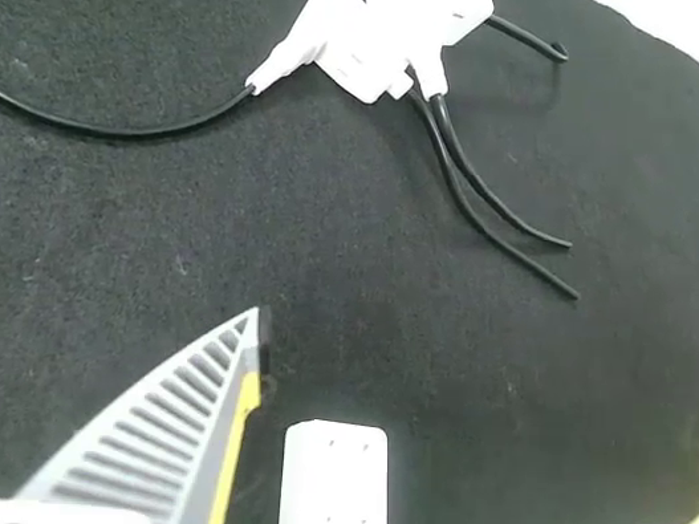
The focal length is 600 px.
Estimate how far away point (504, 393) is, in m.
0.249
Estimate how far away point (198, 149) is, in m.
0.229
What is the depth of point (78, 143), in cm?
20.9
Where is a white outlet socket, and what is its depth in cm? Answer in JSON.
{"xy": [334, 495], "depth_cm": 18.4}
